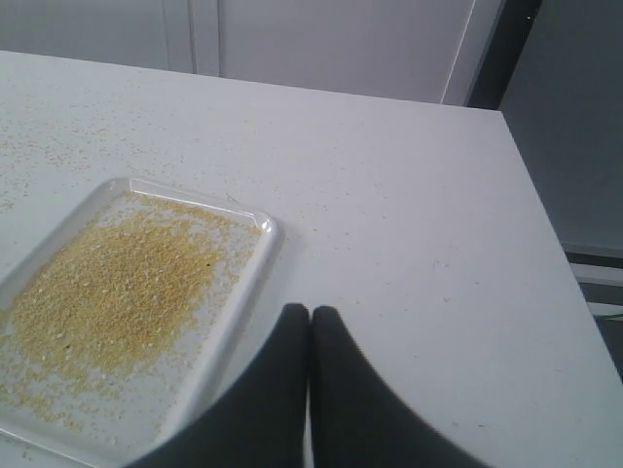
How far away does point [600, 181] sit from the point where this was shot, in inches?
40 inches

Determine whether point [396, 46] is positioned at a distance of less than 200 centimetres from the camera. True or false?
True

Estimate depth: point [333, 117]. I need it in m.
0.64 metres

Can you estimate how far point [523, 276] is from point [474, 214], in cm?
9 centimetres

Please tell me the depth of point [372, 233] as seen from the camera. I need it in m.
0.49 metres

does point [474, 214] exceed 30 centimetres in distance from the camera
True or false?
True

